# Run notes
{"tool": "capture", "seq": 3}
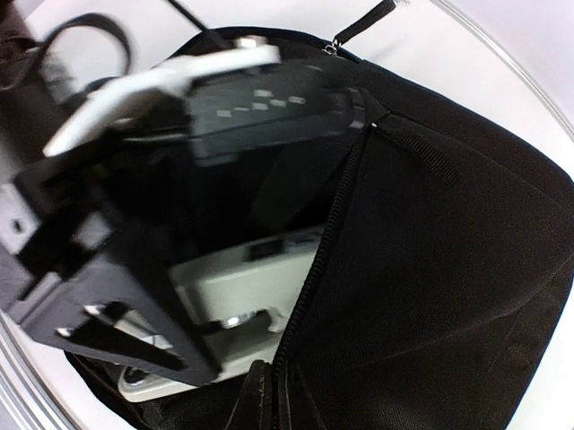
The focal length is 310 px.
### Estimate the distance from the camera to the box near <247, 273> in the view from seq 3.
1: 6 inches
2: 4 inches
2

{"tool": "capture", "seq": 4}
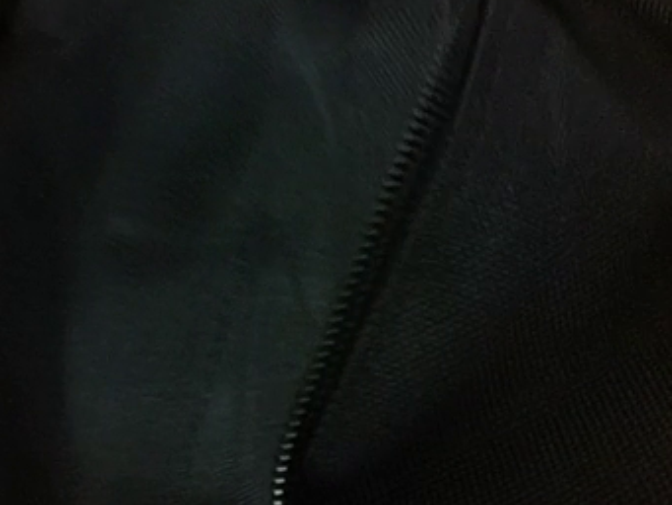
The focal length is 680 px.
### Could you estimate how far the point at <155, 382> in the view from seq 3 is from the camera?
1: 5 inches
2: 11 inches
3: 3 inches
1

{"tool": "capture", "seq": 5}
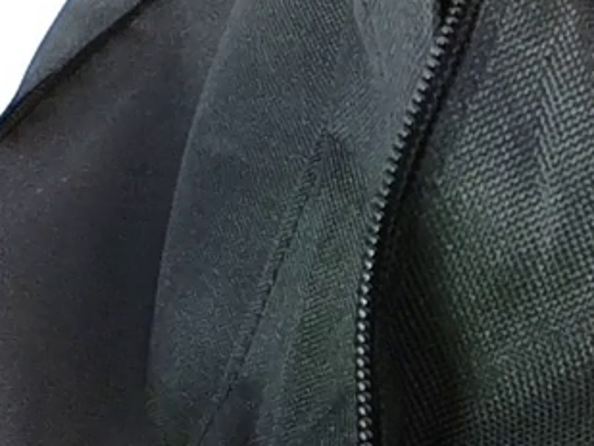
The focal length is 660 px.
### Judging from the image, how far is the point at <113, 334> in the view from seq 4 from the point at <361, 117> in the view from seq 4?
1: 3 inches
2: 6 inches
1

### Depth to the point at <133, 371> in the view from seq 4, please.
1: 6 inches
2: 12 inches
1

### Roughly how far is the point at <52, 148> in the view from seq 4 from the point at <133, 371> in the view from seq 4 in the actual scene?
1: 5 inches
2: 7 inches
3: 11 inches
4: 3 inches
4

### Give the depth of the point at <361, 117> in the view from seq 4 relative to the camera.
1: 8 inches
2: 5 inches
2

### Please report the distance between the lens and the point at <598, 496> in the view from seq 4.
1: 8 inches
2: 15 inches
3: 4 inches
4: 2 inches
3

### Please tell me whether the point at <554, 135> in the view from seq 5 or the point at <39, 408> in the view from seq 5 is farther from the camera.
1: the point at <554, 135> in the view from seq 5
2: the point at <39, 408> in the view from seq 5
2

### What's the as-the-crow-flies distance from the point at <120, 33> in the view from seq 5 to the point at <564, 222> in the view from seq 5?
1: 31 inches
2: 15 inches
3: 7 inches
3

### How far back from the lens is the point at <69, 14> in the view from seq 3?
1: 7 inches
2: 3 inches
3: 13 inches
3

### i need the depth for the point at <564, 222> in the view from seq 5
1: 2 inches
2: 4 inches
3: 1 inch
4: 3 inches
2

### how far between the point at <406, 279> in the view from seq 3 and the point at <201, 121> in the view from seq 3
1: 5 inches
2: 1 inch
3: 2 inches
1

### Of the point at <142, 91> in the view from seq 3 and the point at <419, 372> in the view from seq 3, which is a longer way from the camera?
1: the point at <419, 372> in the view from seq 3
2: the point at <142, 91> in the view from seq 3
1

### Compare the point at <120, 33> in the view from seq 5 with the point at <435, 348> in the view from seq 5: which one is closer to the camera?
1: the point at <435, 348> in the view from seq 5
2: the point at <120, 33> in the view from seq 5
1

